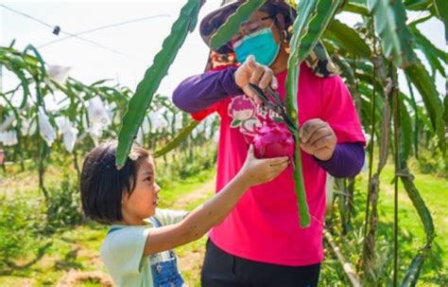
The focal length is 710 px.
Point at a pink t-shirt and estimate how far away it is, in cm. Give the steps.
Position in the image: (278, 197)
Endpoints: (257, 260), (306, 66)
Size in pixels = √((306 - 257)² + (260 - 66)²) = 200 px
Actual size ≈ 68.2 cm
Depth = focal length · actual size / size in pixels = 710 · 68.2 / 200 = 242.1 cm
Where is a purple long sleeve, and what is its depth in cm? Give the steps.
Position in the image: (205, 90)
Endpoints: (173, 101), (233, 80)
Size in pixels = √((233 - 173)² + (101 - 80)²) = 64 px
Actual size ≈ 21.6 cm
Depth = focal length · actual size / size in pixels = 710 · 21.6 / 64 = 239.6 cm
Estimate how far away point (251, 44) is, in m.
2.299
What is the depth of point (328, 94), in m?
2.409
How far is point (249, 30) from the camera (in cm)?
233.1
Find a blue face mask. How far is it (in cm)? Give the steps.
Position in the image: (258, 47)
Endpoints: (234, 50), (279, 44)
Size in pixels = √((279 - 234)² + (50 - 44)²) = 45 px
Actual size ≈ 14.5 cm
Depth = focal length · actual size / size in pixels = 710 · 14.5 / 45 = 228.8 cm
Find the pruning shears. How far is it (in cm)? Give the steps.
Position in the image: (273, 104)
Endpoints: (252, 83), (297, 130)
Size in pixels = √((297 - 252)² + (130 - 83)²) = 65 px
Actual size ≈ 17.3 cm
Depth = focal length · actual size / size in pixels = 710 · 17.3 / 65 = 189.0 cm
